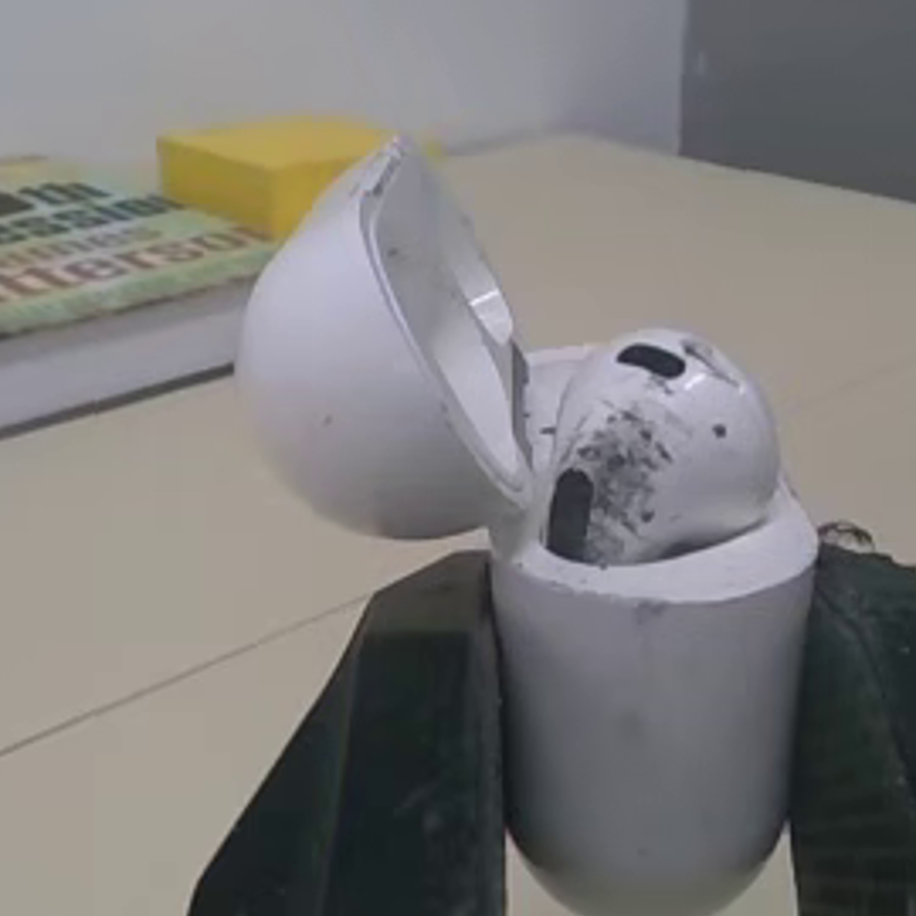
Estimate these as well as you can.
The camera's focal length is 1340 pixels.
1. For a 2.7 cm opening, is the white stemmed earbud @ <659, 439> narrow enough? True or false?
True.
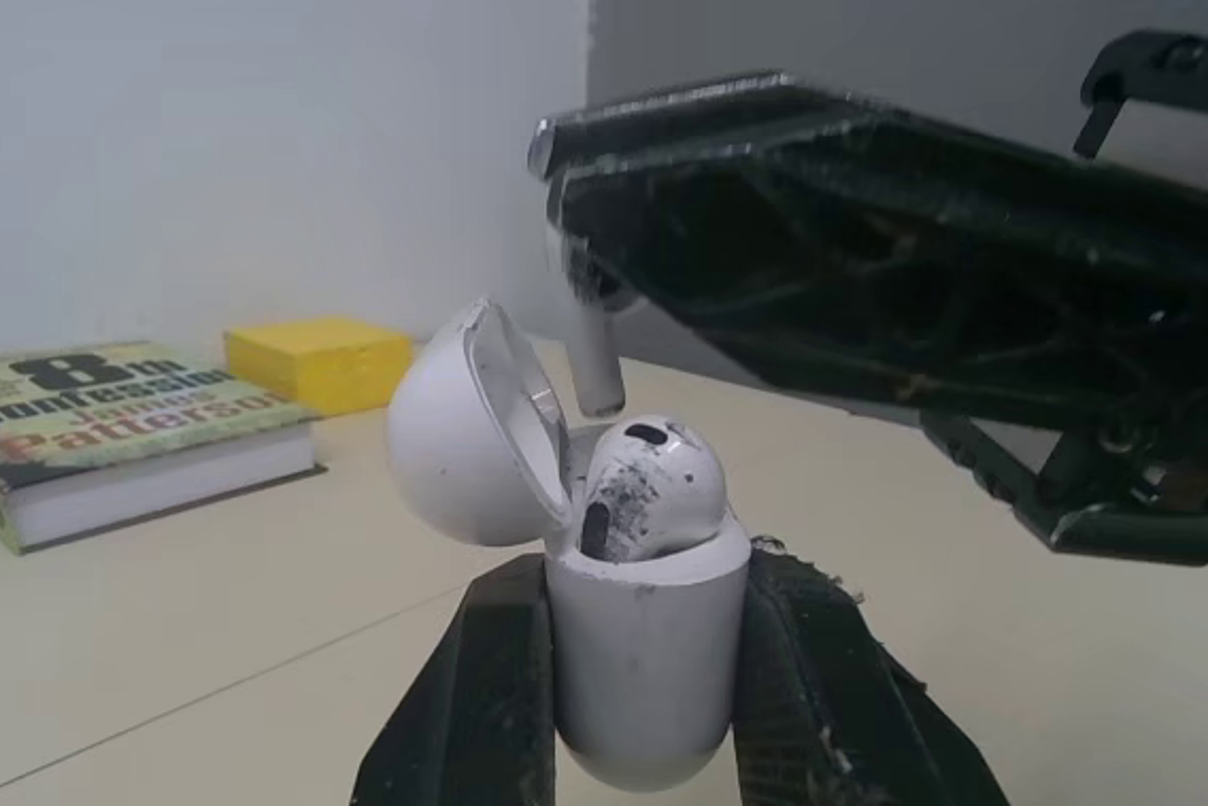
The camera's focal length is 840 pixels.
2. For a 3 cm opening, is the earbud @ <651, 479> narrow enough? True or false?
True.
